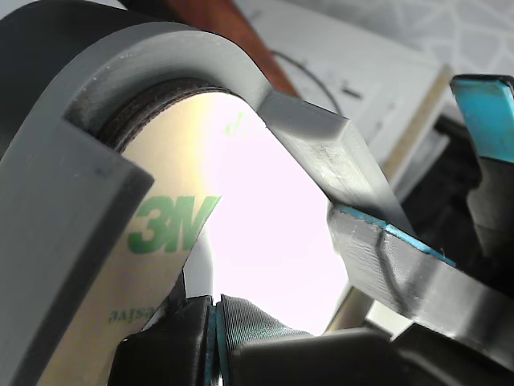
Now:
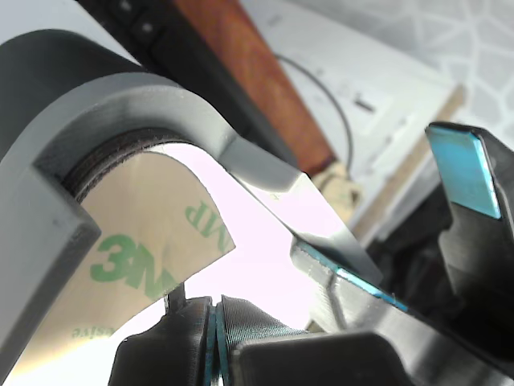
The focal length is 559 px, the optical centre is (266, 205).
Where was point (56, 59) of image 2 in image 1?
[73, 19]
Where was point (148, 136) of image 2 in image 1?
[186, 84]
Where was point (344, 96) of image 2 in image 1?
[332, 84]
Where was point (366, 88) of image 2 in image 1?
[352, 76]
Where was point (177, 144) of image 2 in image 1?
[217, 93]
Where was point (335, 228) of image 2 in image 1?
[378, 183]
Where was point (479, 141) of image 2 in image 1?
[508, 88]
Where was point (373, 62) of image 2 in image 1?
[357, 49]
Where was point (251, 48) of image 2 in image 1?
[241, 38]
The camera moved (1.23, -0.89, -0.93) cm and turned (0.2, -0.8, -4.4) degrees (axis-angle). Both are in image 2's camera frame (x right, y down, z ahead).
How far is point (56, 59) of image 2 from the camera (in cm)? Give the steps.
Match in image 1: (73, 19)
Lens distortion: too large to triangulate
Depth ≈ 11.9 cm
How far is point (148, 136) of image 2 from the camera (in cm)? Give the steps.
Match in image 1: (186, 84)
Lens distortion: small
Without the rotation = (186, 84) rotated by (-0.2, 0.8, 4.4) degrees = (203, 81)
Shift in x = 203 − 148 = 55 px
Pixels from centre = 203 − 266 = -63 px
Depth = (focal length × move right − pixels from centre × move ahead) / shift = (559 × 1.23 − (-63) × (-0.93)) / 55 = (687.57 − 58.59) / 55 = 628.98 / 55 = 11.4 cm
